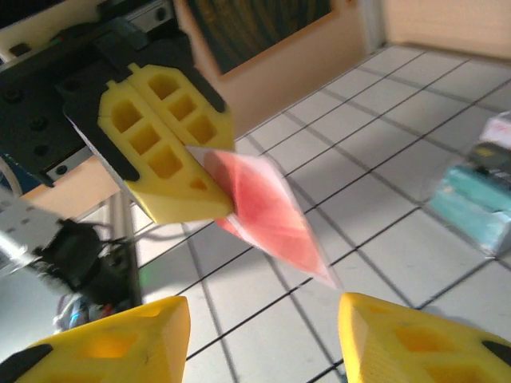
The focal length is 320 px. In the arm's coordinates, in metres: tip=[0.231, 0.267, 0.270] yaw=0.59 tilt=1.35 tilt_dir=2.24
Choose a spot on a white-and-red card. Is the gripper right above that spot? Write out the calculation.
White-and-red card: at (268, 219)
Going straight down, the gripper lands: below the picture
Error right in the picture ≈ 0.006 m
Error up in the picture ≈ 0.029 m
Picture right, in the arm's axes = (cos(yaw), sin(yaw)) = (cos(0.59), sin(0.59)) = (0.831, 0.556)
Picture up, in the arm's axes = (-sin(yaw), cos(yaw)) = (-0.556, 0.831)
Move = error right * picture right + error up * picture up = 0.006 * (0.831, 0.556) + 0.029 * (-0.556, 0.831) = (-0.011, 0.027) m
Goal = tip + move = (0.231, 0.267) + (-0.011, 0.027) = (0.220, 0.294) m
Length of the move = sqrt((-0.011)^2 + 0.027^2) = 0.029 m
Lined up (within 0.02 m)? 0.029 >= 0.02, so no
